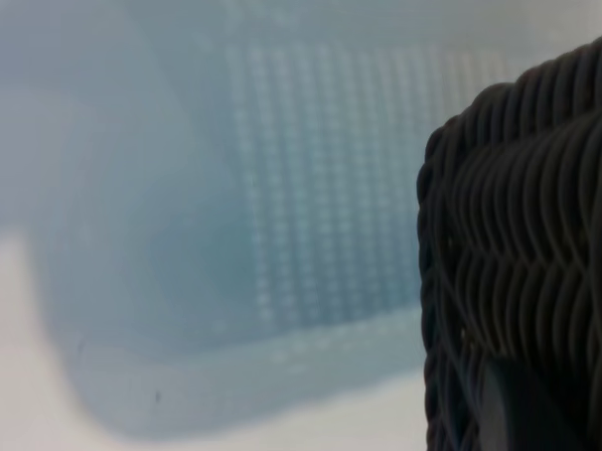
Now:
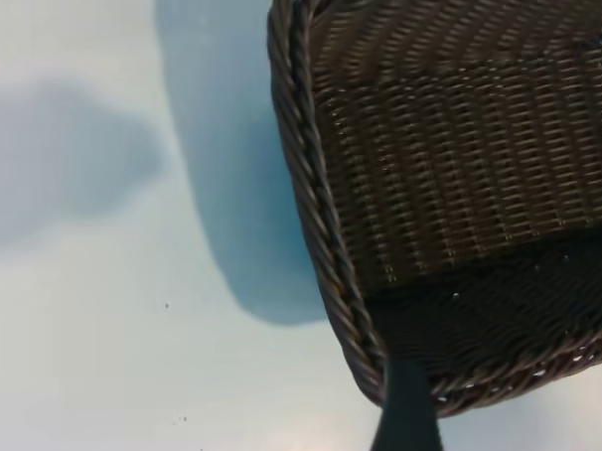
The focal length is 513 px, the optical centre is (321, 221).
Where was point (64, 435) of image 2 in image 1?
out of view
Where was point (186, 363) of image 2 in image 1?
[171, 445]
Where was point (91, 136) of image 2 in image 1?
[138, 114]
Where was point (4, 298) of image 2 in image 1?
out of view
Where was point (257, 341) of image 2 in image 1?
[265, 431]
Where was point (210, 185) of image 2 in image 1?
[261, 218]
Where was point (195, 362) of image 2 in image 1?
[183, 446]
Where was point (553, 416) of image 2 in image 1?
out of view
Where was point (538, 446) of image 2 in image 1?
out of view
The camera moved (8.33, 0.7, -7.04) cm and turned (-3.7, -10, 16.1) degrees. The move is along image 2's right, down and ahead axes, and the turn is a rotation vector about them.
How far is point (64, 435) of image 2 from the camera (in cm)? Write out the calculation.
Same point in image 1: out of view, so can't triangulate
Depth ~ 28.3 cm
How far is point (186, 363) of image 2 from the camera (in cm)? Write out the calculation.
Same point in image 1: (171, 445)
Lens distortion: small
Corrected for the turn = (171, 445) rotated by (3.7, 10, -16.1) degrees = (325, 421)
Parallax in x = 325 - 186 = 139 px
Pixels from centre = 325 - 321 = 4 px
Depth = (focal length * move right - pixels from centre * move ahead) / parallax = (513 * 8.33 - 4 * (-7.04)) / 139 = (4273.29 - (-28.16)) / 139 = 4301.45 / 139 = 30.9 cm
